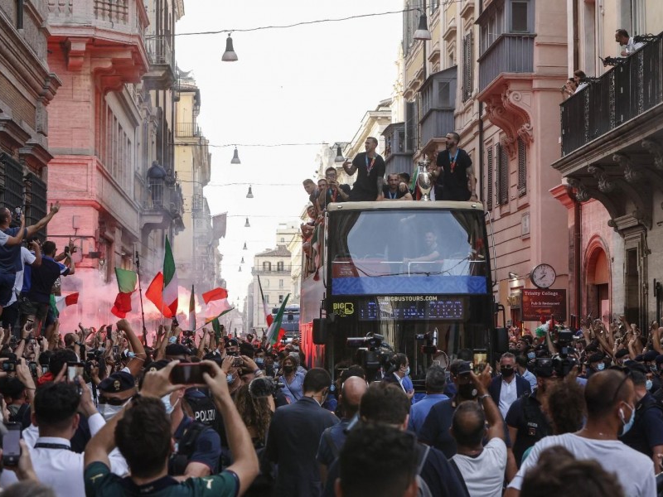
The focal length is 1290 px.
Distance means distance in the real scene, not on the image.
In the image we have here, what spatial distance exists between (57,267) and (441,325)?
5.31 m

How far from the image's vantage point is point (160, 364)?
726cm

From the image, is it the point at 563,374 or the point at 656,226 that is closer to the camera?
the point at 563,374

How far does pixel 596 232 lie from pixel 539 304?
1909mm

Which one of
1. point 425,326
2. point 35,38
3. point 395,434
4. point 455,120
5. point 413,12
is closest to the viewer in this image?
point 395,434

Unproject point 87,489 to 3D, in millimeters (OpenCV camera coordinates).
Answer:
(-914, 901, 4824)

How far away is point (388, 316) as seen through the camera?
17769 millimetres

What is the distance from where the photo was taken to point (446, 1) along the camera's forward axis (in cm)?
4277

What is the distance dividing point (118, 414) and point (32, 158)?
16.8 metres

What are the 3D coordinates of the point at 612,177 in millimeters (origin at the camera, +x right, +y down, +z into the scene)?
(4876, -1232, 22444)

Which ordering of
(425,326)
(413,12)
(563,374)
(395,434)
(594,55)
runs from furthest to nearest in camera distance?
(413,12)
(594,55)
(425,326)
(563,374)
(395,434)

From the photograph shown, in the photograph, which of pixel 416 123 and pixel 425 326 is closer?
pixel 425 326

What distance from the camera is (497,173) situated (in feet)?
117

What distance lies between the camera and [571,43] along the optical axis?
1086 inches

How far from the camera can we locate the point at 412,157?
48452 mm

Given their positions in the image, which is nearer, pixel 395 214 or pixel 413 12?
pixel 395 214

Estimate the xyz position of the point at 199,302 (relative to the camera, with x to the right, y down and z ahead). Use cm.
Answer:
(-521, 214, 5079)

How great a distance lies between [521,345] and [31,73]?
8983 millimetres

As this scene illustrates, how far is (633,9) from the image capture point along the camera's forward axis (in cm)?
2343

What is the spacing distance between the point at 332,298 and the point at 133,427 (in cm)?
1318

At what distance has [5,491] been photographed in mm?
3775

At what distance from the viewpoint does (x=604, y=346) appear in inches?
539

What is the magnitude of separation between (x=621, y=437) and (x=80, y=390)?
4.51m
